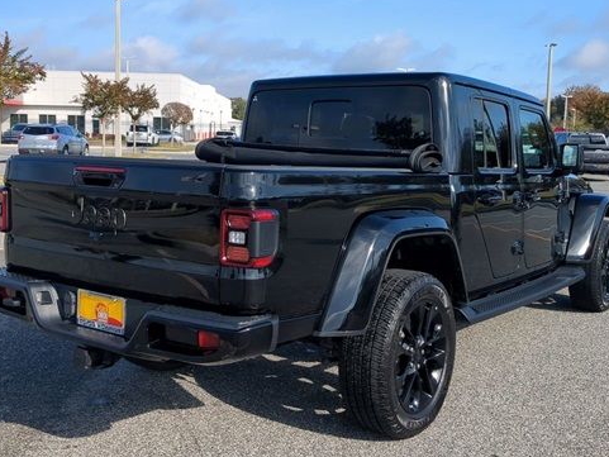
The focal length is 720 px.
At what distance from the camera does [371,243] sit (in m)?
3.45

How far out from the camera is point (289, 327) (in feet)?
10.6

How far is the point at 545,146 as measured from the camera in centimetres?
597

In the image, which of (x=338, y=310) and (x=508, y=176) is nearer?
(x=338, y=310)

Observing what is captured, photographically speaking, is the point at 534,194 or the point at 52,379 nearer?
the point at 52,379

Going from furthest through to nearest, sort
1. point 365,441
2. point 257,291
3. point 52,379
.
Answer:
1. point 52,379
2. point 365,441
3. point 257,291

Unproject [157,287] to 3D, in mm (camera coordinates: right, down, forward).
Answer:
(-668, 270, 3302)

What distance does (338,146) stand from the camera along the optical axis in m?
4.83

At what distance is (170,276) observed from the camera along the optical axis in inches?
127

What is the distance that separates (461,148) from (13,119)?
2780 inches

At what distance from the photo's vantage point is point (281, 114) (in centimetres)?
516

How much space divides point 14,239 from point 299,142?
1.99 m

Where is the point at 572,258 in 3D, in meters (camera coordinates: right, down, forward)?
(2.26, 0.26, 6.08)

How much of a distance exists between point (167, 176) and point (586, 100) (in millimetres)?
58215

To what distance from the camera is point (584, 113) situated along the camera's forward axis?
2119 inches

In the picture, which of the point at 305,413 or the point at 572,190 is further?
the point at 572,190

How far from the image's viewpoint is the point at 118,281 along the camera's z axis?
3458mm

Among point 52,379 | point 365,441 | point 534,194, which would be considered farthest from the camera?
point 534,194

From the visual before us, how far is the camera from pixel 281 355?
16.6ft

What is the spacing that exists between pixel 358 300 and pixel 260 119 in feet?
7.52

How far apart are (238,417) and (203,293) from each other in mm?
1137

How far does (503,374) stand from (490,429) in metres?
0.98

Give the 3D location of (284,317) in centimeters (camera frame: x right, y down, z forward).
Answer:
(-9, 39, 323)
